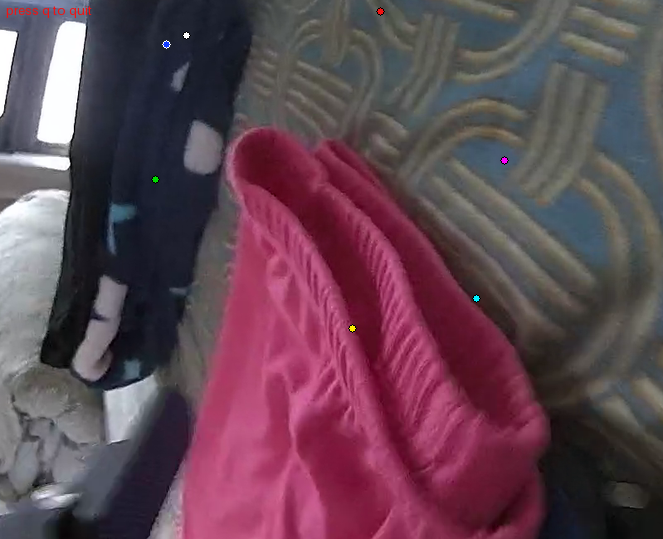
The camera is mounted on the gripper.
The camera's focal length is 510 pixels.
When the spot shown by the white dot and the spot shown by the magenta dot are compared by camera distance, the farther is the spot shown by the white dot.
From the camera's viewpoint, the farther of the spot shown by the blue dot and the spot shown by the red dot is the spot shown by the blue dot.
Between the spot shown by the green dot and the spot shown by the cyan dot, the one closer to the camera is the spot shown by the cyan dot.
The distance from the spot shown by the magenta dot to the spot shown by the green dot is 23.2 cm.
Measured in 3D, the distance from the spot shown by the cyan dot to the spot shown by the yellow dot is 3.4 cm.
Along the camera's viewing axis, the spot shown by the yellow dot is 13.5 cm out.
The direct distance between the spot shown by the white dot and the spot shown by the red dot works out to 14.3 cm.
